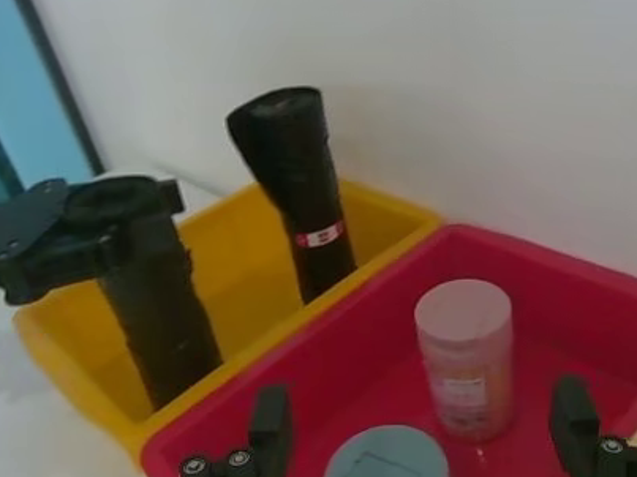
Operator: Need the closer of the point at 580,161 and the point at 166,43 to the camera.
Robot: point at 580,161
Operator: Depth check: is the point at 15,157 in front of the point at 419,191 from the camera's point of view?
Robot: No
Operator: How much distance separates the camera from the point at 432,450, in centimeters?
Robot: 24.1
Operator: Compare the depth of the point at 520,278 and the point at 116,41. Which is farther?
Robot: point at 116,41
